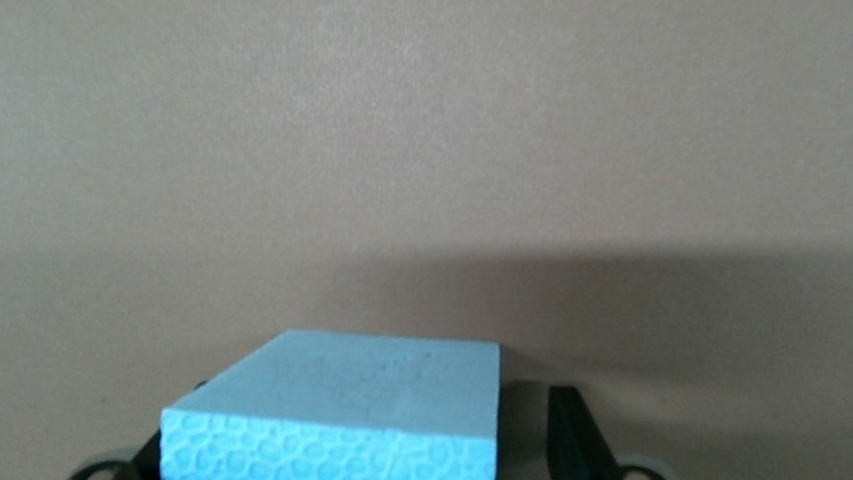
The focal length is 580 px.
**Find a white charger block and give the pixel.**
I can't find the white charger block in this picture.

